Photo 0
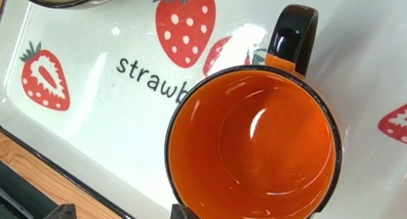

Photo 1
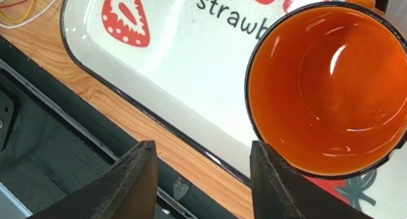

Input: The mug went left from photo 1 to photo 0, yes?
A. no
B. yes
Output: B. yes
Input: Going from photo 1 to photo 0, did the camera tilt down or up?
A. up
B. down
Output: A. up
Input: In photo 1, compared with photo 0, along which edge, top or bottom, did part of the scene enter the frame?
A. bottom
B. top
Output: A. bottom
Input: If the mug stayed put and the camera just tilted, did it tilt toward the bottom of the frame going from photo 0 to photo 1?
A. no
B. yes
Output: B. yes
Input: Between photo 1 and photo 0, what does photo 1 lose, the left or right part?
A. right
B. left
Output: A. right
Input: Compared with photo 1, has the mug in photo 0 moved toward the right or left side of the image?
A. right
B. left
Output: B. left
